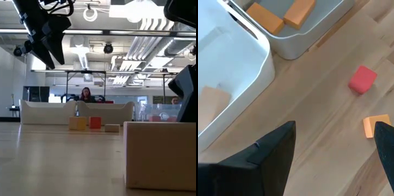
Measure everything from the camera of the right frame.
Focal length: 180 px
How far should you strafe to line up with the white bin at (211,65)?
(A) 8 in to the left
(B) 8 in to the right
A
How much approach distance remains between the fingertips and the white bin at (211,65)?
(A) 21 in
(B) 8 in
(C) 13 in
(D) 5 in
B
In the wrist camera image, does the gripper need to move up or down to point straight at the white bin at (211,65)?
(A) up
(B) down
A
